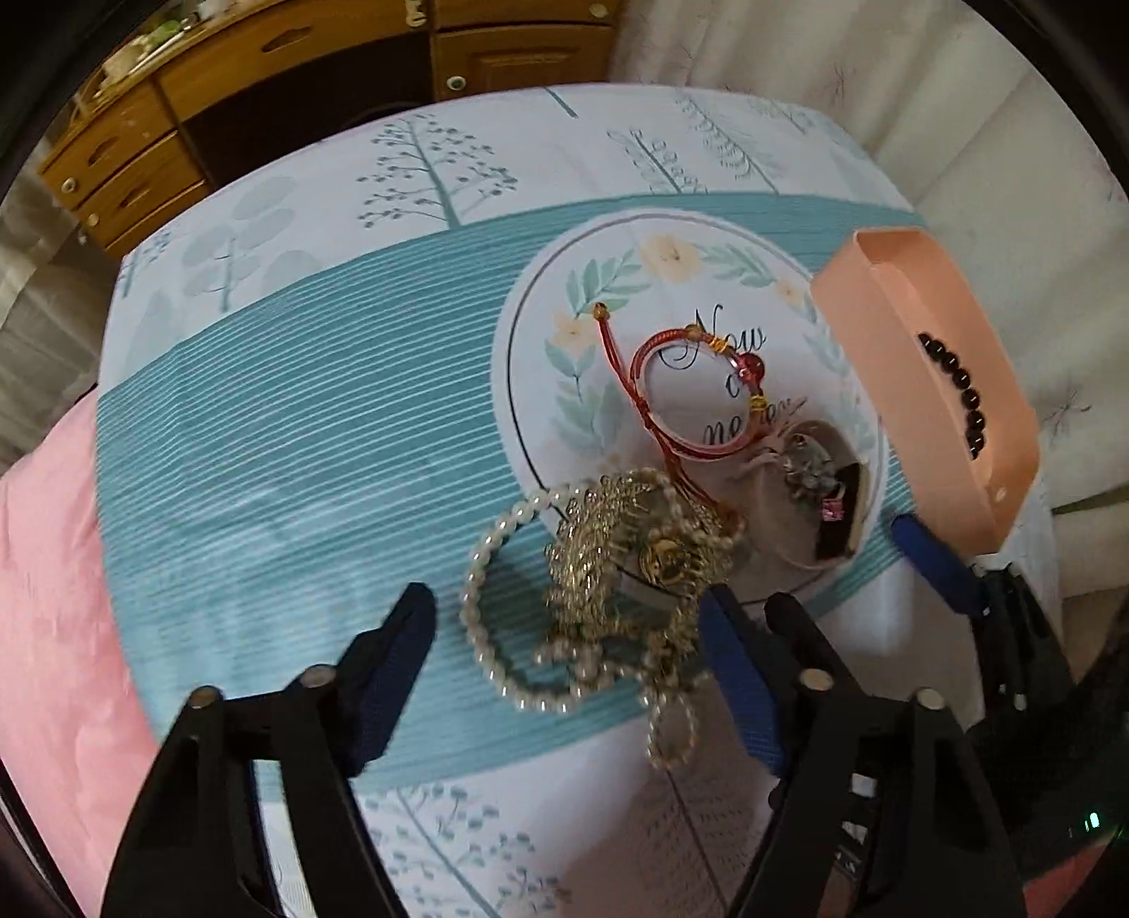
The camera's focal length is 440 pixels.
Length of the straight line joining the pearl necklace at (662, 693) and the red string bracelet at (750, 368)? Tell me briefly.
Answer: Close to 14.0 centimeters.
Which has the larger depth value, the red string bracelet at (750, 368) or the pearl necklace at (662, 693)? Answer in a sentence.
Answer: The red string bracelet is deeper.
